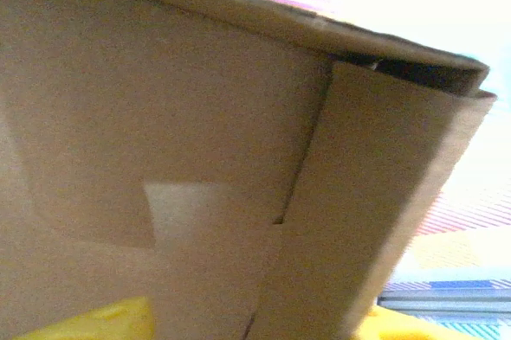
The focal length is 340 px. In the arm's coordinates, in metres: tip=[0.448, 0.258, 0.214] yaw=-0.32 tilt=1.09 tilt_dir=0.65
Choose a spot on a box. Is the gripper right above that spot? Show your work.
Box: pixel (229, 157)
Where the gripper would land: (235, 313)
Gap right in the image ≈ -0.007 m
Gap up in the image ≈ 0.043 m
Image right, in the arm's axes = (cos(yaw), sin(yaw)) = (cos(-0.32), sin(-0.32)) = (0.949, -0.315)
Image up, in the arm's axes = (-sin(yaw), cos(yaw)) = (0.315, 0.949)
Move = gap right × image right + gap up × image up = -0.007 × (0.949, -0.315) + 0.043 × (0.315, 0.949) = (0.007, 0.043) m
Target = tip + move = (0.448, 0.258) + (0.007, 0.043) = (0.455, 0.301) m
Distance to move = √(0.007² + 0.043²) = 0.044 m
Lined up (within 0.02 m)? 0.044 ≥ 0.02, so no
